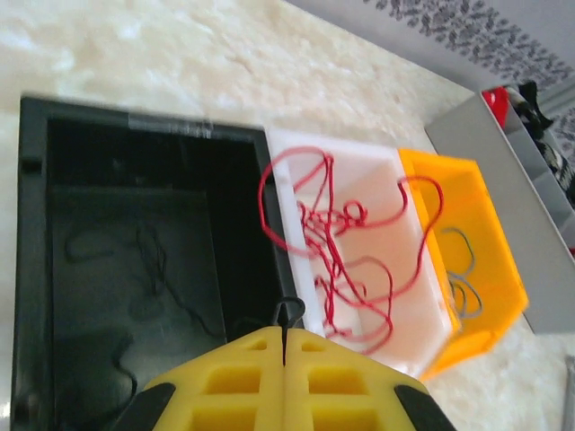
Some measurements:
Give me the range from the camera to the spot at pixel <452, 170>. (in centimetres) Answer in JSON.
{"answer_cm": 32.5}

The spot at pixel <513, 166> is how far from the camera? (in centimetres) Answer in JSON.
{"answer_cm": 40.1}

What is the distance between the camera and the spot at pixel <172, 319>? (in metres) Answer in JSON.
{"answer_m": 0.222}

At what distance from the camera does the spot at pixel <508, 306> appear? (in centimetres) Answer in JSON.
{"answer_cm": 31.4}

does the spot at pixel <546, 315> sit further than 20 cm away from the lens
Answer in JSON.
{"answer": true}

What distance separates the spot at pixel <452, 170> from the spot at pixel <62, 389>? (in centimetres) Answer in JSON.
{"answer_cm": 33.5}

